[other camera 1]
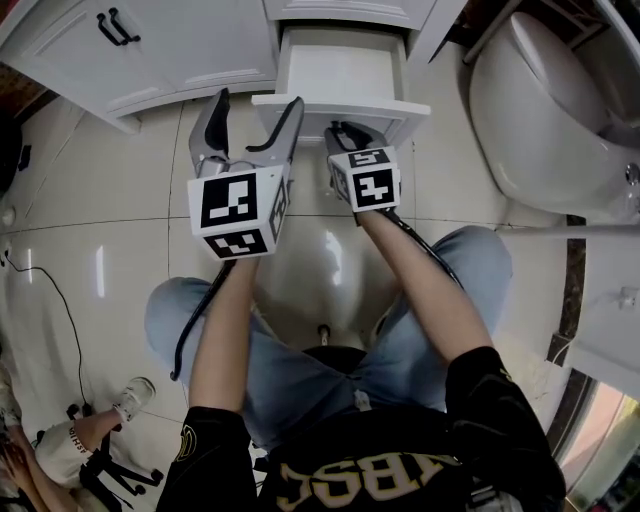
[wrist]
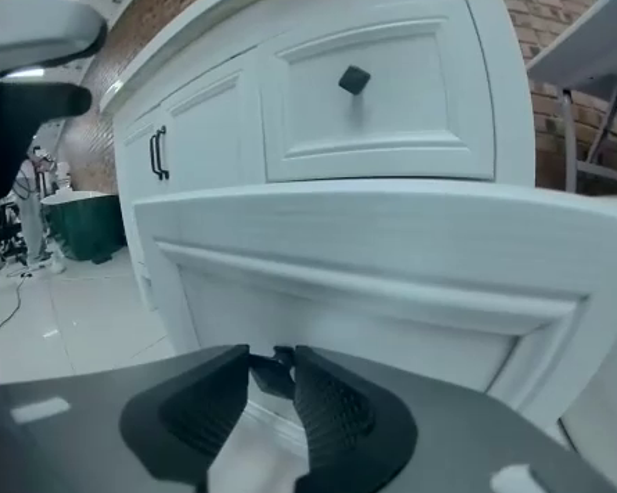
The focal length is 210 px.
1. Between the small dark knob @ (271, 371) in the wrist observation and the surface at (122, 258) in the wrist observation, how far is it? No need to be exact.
Approx. 197 cm
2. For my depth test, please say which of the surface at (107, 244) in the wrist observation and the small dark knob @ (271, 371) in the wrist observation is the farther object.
The surface at (107, 244) in the wrist observation
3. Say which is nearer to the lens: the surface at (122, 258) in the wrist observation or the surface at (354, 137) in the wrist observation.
The surface at (354, 137) in the wrist observation
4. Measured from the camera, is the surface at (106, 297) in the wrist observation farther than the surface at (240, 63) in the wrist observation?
Yes
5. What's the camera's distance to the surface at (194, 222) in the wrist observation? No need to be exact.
Approx. 10 cm
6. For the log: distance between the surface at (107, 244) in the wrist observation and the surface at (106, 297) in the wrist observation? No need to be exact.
Approx. 106 cm
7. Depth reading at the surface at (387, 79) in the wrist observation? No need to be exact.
Approx. 20 cm
